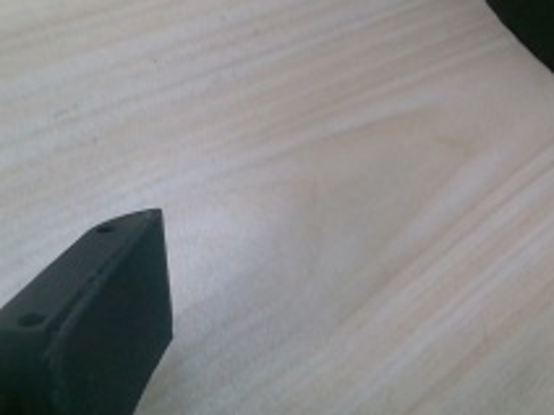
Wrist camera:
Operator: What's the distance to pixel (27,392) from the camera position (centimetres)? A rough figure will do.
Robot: The depth is 7 cm.
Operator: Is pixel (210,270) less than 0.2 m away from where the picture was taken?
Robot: Yes.
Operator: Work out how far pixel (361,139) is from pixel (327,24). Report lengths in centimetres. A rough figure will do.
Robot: That's roughly 4 cm.
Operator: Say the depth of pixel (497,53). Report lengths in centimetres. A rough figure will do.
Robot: Looks like 19 cm.
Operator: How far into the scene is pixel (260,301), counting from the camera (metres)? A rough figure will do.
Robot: Approximately 0.14 m.
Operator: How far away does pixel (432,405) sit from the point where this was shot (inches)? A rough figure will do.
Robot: Roughly 5 in from the viewpoint.
